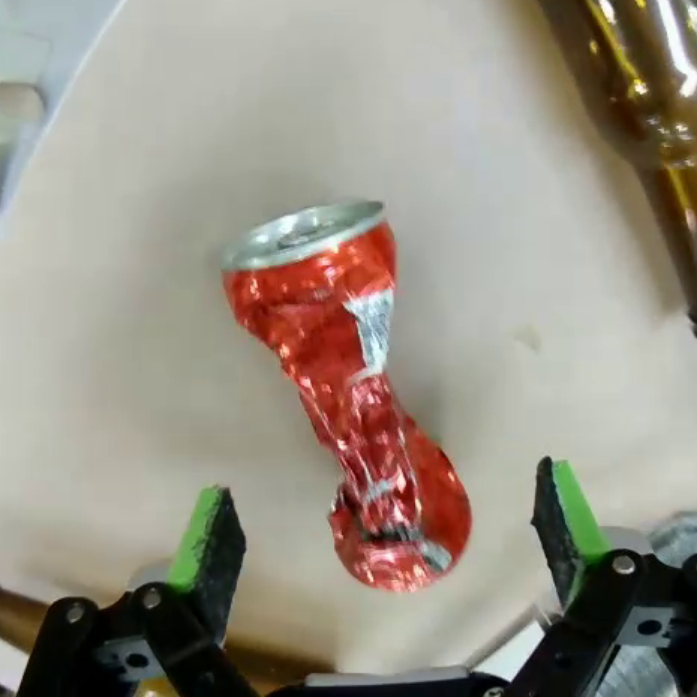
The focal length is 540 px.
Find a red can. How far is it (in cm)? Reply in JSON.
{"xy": [344, 390], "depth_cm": 14.9}
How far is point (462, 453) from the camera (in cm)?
21.3
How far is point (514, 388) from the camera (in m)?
0.20
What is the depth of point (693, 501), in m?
0.24
